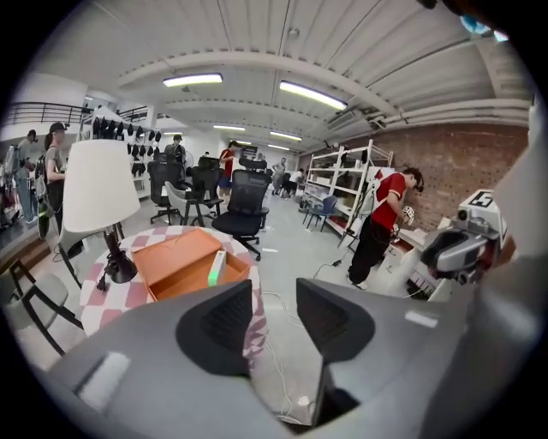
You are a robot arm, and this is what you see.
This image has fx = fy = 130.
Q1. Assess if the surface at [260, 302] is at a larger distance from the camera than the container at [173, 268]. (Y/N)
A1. Y

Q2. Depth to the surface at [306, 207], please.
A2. 386.0 cm

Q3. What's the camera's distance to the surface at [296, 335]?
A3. 75.3 cm

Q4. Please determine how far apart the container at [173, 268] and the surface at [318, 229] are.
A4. 283.9 cm

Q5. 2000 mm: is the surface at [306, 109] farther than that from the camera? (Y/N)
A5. Y

